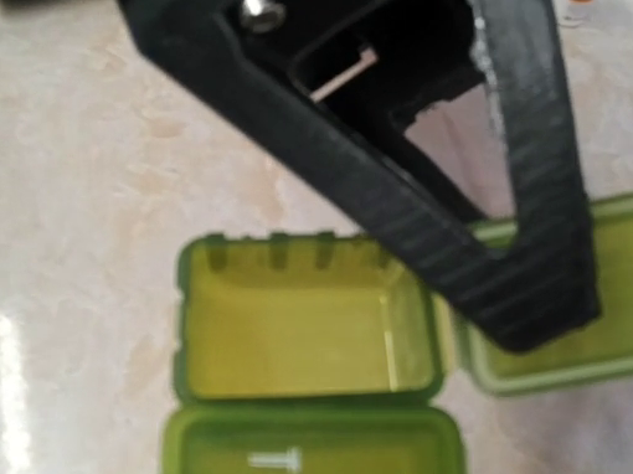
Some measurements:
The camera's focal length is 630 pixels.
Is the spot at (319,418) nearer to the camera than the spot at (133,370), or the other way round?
the spot at (319,418)
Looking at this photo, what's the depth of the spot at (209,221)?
around 30.6 centimetres
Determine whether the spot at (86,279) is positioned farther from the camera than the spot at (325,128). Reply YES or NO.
YES
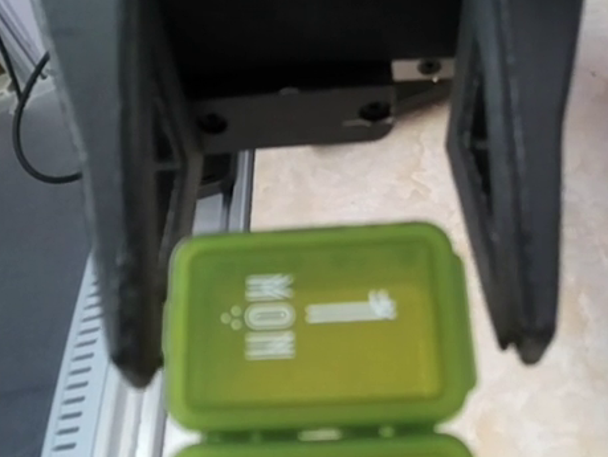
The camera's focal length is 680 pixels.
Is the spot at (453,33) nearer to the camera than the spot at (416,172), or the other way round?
the spot at (453,33)
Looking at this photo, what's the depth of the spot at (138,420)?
around 38.0 centimetres
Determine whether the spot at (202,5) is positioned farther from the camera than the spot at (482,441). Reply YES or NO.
NO
